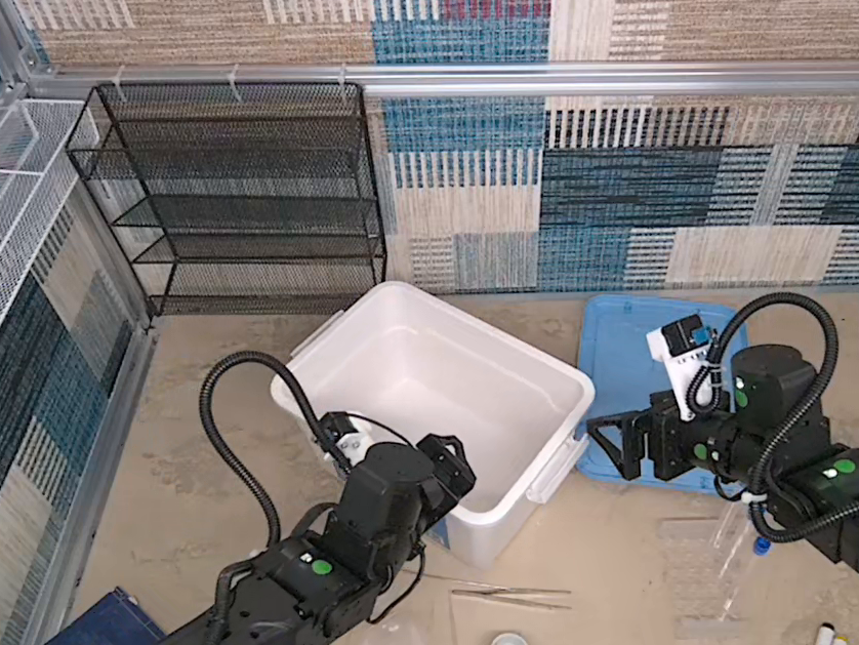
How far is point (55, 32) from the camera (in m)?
0.925
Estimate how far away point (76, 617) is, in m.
0.898
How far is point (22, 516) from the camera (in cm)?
93.4
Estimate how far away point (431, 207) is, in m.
1.158
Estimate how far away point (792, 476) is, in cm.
61.2
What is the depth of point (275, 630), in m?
0.538
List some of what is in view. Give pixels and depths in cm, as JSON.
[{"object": "clear test tube rack", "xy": [709, 594], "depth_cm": 90.9}, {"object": "metal tweezers", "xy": [518, 595], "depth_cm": 91.8}, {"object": "black mesh shelf rack", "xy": [193, 179], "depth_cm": 110.6}]
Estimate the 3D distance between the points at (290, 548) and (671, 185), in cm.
80.0
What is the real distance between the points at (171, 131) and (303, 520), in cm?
65.7
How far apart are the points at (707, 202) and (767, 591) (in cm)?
56.9
